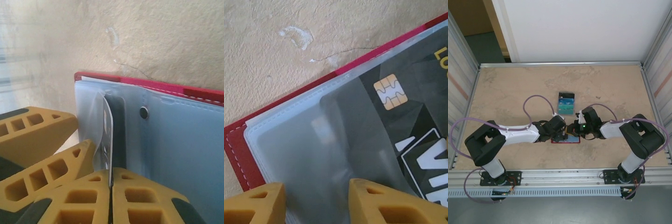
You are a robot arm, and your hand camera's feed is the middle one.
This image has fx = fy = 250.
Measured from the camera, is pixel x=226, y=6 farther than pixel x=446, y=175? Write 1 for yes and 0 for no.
1
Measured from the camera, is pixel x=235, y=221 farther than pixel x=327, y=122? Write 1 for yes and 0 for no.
0
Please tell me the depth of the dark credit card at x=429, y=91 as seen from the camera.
It's roughly 8.6 centimetres from the lens.
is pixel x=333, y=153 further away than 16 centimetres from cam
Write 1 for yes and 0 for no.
0
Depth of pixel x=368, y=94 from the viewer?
9.2 centimetres or so.
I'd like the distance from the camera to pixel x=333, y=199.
Looks like 9.5 centimetres.
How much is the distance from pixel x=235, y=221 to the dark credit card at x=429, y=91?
About 7.5 centimetres apart.
